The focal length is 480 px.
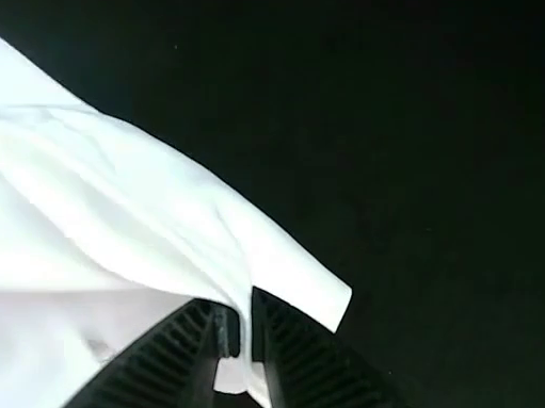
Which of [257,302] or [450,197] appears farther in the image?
[450,197]

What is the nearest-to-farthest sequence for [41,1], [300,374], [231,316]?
1. [300,374]
2. [231,316]
3. [41,1]

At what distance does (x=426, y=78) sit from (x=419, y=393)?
0.433ft

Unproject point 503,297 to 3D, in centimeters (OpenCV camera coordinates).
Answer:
(9.7, 3.9, 19.9)

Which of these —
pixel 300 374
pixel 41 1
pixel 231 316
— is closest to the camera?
pixel 300 374

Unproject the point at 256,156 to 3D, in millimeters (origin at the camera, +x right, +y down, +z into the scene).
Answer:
(-6, -18, 185)

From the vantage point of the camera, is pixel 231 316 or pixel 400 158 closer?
pixel 231 316

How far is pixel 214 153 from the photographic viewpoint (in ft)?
0.605

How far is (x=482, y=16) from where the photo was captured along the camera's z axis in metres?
0.178

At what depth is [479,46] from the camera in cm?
18.0

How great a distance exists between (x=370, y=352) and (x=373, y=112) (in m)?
0.099

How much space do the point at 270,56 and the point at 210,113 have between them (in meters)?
0.030

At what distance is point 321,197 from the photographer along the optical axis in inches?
7.43

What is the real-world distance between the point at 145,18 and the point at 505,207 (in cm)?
15.4

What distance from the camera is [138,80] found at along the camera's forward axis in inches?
7.06

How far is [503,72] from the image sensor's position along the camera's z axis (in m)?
0.182

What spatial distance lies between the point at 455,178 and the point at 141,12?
0.436ft

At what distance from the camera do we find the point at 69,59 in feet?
0.583

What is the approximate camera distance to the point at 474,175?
18.8 centimetres

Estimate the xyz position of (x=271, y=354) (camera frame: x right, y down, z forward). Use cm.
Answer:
(0.0, 3.2, 10.2)

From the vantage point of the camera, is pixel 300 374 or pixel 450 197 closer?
pixel 300 374

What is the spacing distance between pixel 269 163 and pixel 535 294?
0.408 feet

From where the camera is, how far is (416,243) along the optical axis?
0.193m
